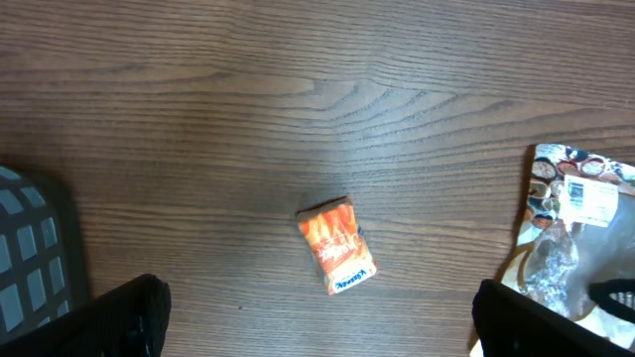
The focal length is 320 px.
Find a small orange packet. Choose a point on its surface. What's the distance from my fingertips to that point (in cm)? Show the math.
Where the fingertips would meet: at (315, 293), depth ≈ 9.5 cm
Small orange packet: at (327, 223), depth ≈ 27.5 cm
Forward = object depth − fingertip depth = 27.5 − 9.5 = 18.0 cm
Right of the fingertips ≈ 0.9 cm
Down from the fingertips ≈ 0.4 cm
Straight-line distance = √(forward² + right² + down²) = √(18.0² + 0.9² + 0.4²) = 18.0 cm
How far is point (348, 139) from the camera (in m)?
0.297
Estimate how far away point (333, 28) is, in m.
0.283
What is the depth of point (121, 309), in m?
0.076
